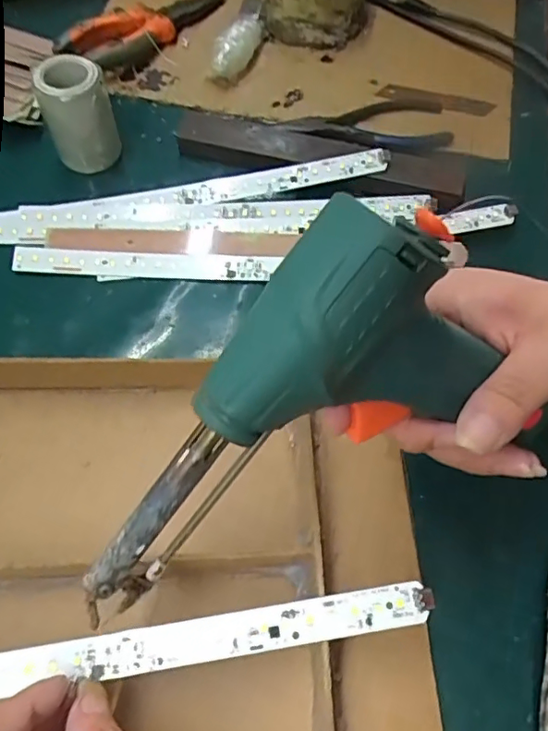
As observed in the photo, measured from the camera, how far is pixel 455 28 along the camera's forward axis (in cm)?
49.6

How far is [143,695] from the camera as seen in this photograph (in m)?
0.254

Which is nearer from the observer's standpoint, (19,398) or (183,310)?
(19,398)

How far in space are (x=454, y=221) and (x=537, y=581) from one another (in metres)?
0.236

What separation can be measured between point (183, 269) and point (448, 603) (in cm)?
25.8

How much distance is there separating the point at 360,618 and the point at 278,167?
30.9 cm

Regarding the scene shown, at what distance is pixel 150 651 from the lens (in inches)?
9.32

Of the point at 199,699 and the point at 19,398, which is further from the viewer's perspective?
the point at 19,398

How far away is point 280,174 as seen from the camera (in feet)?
1.339

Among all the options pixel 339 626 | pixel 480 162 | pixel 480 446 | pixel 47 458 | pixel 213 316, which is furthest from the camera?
pixel 480 162

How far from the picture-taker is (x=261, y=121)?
45.4 cm

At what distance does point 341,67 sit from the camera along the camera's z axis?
49.1 centimetres

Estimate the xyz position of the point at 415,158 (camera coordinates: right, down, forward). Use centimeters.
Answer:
(10.6, -15.4, 41.8)

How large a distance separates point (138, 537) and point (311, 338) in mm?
99

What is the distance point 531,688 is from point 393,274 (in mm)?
225

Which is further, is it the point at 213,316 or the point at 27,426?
the point at 213,316

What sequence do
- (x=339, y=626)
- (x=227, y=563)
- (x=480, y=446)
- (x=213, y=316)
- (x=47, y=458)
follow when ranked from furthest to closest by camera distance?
(x=213, y=316) > (x=47, y=458) > (x=227, y=563) > (x=339, y=626) > (x=480, y=446)

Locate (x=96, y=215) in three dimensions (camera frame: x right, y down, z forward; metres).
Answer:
(-0.125, -0.105, 0.398)

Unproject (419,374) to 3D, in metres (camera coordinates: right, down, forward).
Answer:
(0.054, 0.003, 0.206)

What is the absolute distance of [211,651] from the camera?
0.236 metres

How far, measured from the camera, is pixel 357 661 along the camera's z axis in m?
0.263

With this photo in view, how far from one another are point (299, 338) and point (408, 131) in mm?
335

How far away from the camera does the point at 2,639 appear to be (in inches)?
10.44
